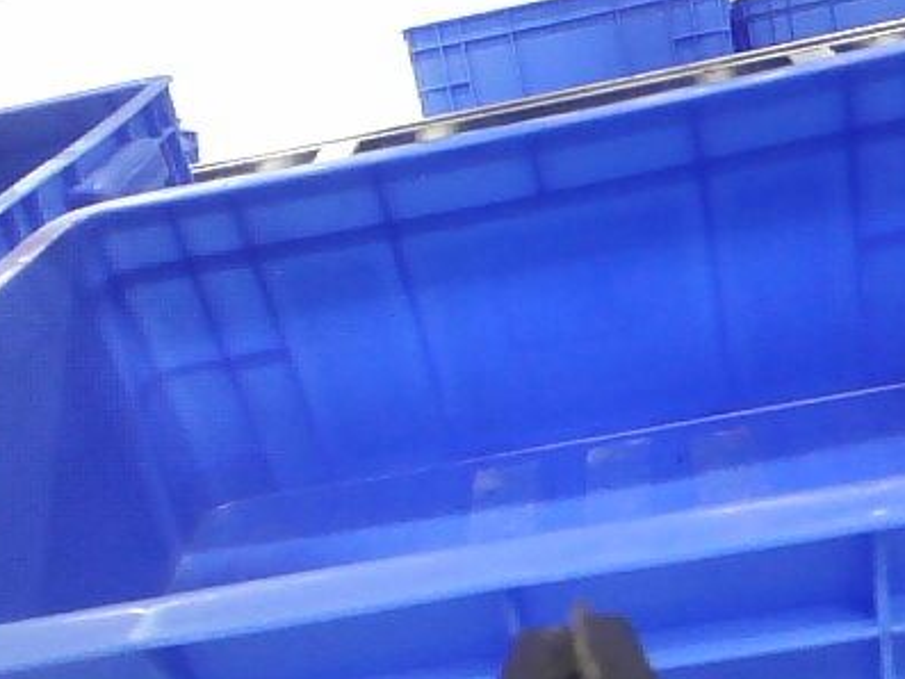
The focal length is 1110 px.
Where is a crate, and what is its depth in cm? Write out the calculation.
Position in the image: (628, 28)
Edge pixels: (415, 73), (727, 7)
Apparent span = √((727 - 415)² + (73 - 7)²) = 319 px
Real span ≈ 38.0 cm
Distance = focal length × real span / apparent span = 1110 × 38.0 / 319 = 132.2 cm
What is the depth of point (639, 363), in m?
0.511
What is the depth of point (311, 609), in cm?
20.4
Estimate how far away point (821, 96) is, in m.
0.458
